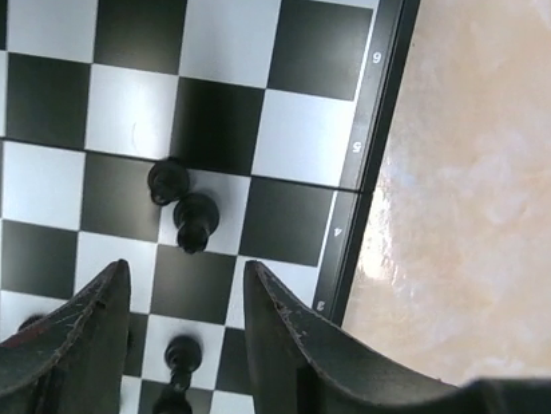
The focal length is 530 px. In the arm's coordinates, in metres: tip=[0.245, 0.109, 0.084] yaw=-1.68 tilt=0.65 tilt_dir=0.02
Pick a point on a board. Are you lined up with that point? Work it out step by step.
Board: at (228, 34)
Where the gripper would land if it went straight down: (196, 242)
Error right in the picture ≈ 0.009 m
Error up in the picture ≈ 0.068 m
Picture right, in the arm's axes = (cos(yaw), sin(yaw)) = (cos(-1.68), sin(-1.68)) = (-0.109, -0.994)
Picture up, in the arm's axes = (-sin(yaw), cos(yaw)) = (0.994, -0.109)
Move = error right · picture right + error up · picture up = 0.009 · (-0.109, -0.994) + 0.068 · (0.994, -0.109) = (0.067, -0.016) m
Target = tip + move = (0.245, 0.109) + (0.067, -0.016) = (0.312, 0.093) m
Length of the move = √(0.067² + (-0.016)²) = 0.069 m
Lined up (within 0.02 m)? 0.069 ≥ 0.02, so no
